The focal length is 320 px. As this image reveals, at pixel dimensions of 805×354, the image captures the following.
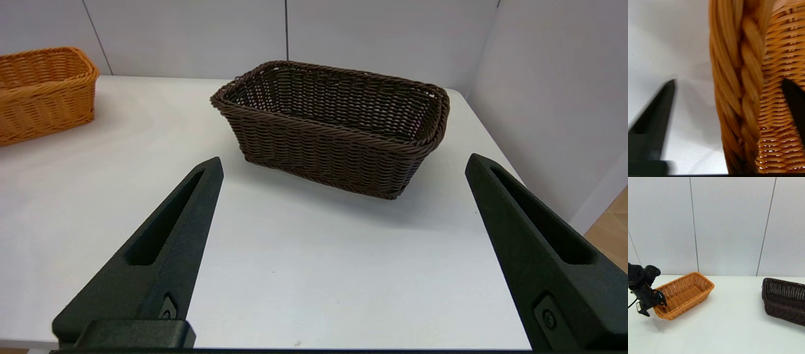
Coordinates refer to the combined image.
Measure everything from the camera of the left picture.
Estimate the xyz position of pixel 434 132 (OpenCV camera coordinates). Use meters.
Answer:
(0.126, -0.047, 0.332)

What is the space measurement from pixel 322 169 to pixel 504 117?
366 mm

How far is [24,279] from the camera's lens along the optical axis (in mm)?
297

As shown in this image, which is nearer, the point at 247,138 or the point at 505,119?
the point at 247,138

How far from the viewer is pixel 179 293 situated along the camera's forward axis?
3.18 inches

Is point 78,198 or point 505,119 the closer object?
point 78,198

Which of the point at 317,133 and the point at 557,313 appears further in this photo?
the point at 317,133

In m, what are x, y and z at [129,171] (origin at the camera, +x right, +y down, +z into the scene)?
(-0.252, -0.007, 0.429)

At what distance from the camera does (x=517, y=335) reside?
0.846 ft

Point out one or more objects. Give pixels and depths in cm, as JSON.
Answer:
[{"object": "dark basket", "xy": [333, 113], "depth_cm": 51.6}]

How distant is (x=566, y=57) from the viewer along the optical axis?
0.410m

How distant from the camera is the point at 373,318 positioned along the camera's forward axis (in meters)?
0.270

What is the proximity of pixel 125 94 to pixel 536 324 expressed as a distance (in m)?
0.726

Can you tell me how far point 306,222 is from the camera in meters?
0.357

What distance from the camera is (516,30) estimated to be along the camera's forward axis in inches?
20.42

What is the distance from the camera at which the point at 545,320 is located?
7.6 centimetres

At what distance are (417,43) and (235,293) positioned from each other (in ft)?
1.896

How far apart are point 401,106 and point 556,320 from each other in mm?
424
